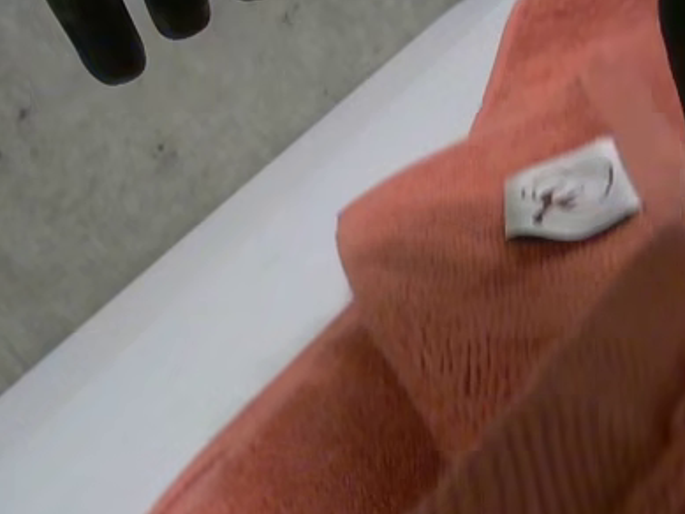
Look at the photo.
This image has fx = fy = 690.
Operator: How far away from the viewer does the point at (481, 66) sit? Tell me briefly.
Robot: Roughly 0.486m from the viewpoint.
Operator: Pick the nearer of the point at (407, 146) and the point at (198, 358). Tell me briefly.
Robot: The point at (198, 358) is nearer.
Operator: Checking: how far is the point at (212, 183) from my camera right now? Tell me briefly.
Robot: The camera is 0.670m from the point at (212, 183).
